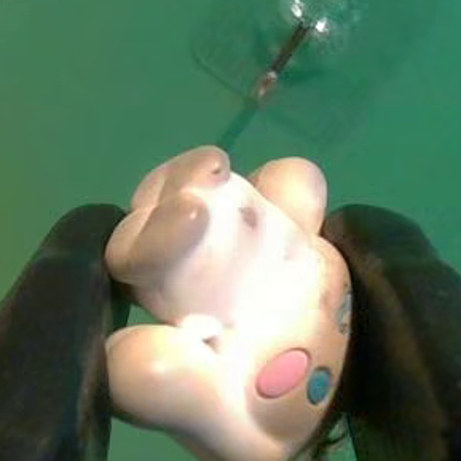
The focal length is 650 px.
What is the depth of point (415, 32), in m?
0.173
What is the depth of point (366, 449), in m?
0.078
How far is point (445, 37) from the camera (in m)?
0.172
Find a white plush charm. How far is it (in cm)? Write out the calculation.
Pixel: (219, 252)
Edges: (147, 310), (350, 310)
Apparent span = 350 - 147 = 203 px
Physical span ≈ 2.5 cm
Depth = focal length × physical span / apparent span = 650 × 2.5 / 203 = 8.0 cm
